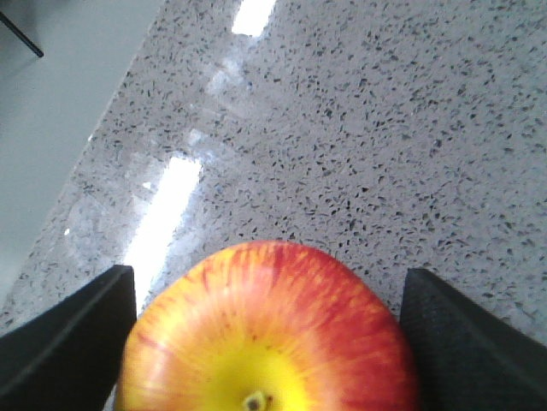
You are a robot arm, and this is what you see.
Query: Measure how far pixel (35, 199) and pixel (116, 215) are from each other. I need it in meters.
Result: 1.199 m
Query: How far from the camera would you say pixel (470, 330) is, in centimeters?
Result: 8.3 cm
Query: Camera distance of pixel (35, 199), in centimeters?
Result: 120.3 cm
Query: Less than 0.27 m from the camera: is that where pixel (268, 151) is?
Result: yes
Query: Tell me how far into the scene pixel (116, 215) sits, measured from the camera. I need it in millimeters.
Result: 171 mm
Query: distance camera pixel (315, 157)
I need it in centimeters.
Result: 16.9 cm
